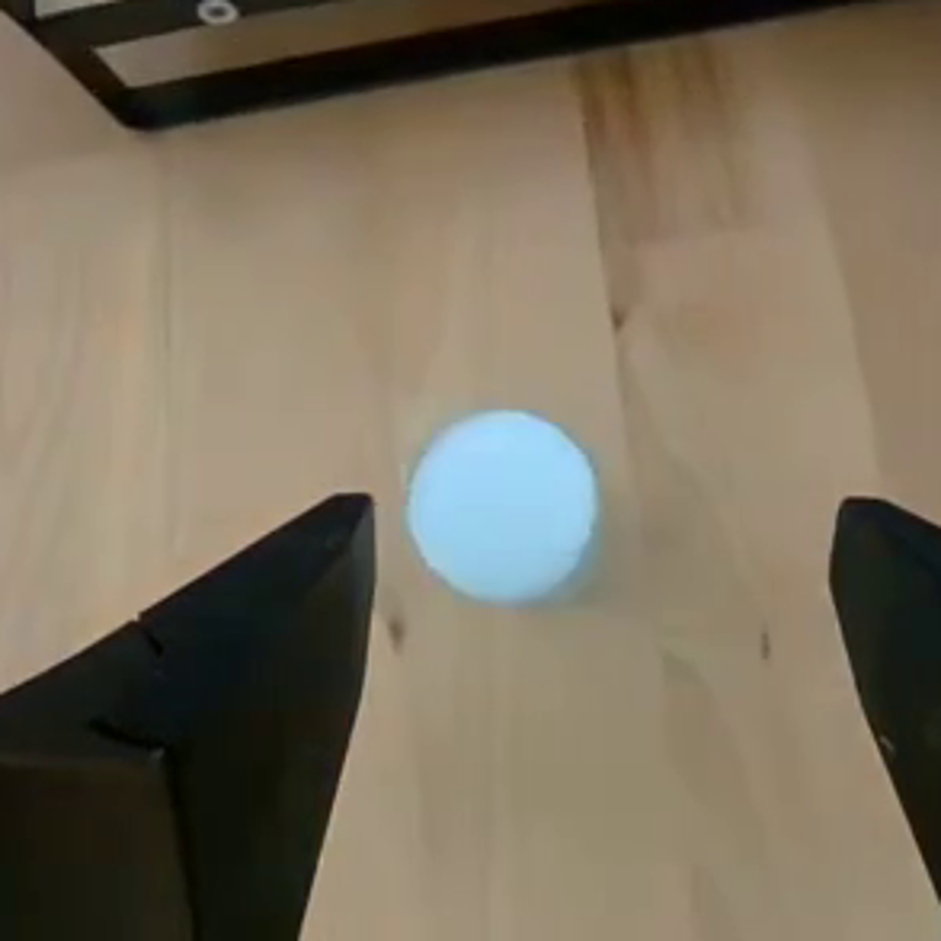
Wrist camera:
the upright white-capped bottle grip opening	27 millimeters
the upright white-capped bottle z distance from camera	144 millimeters
